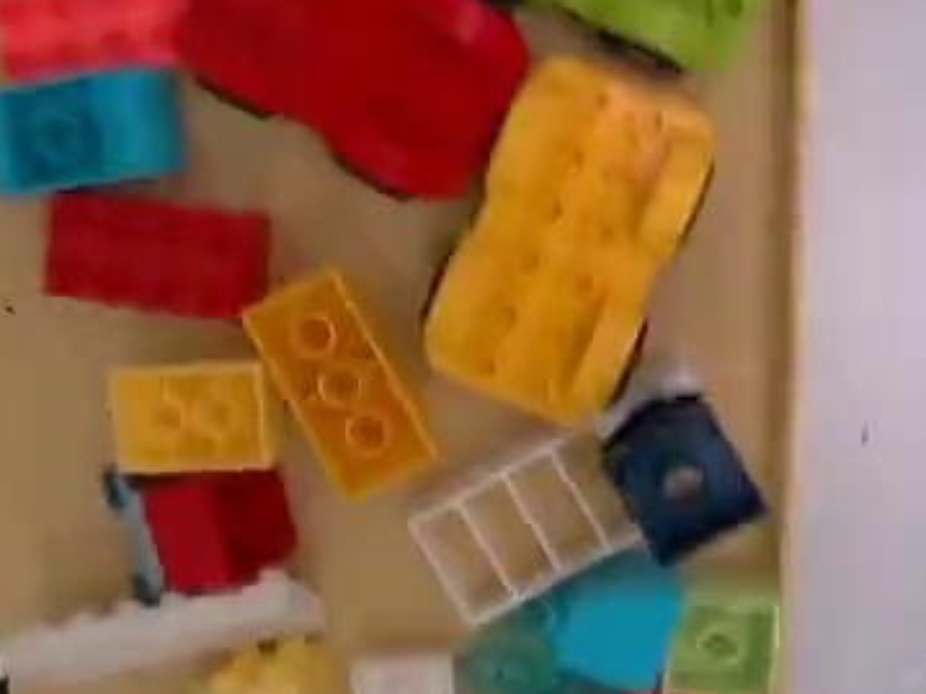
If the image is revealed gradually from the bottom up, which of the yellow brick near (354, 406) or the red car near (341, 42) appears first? the yellow brick
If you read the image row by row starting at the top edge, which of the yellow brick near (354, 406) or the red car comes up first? the red car
